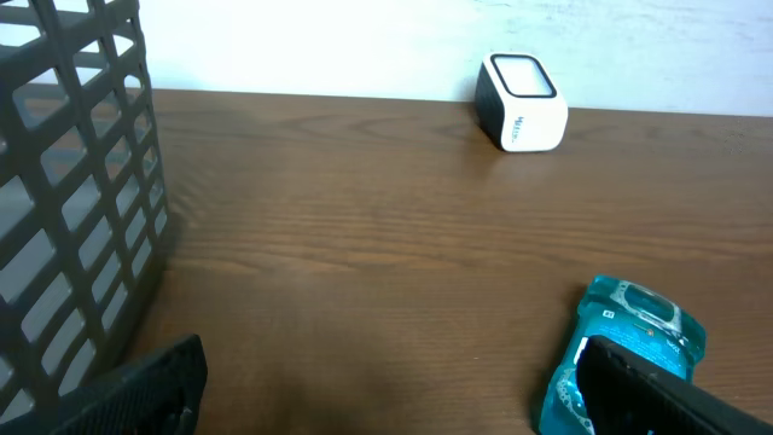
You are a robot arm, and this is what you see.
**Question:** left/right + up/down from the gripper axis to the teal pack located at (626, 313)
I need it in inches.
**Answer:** In gripper coordinates, pointing the fingers straight at the teal pack located at (626, 313) calls for a shift of 6.0 in to the right and 3.7 in down.

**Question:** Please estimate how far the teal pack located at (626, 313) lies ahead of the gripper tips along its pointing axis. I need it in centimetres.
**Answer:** The approach depth from the fingertips to the teal pack located at (626, 313) is about 12.9 cm.

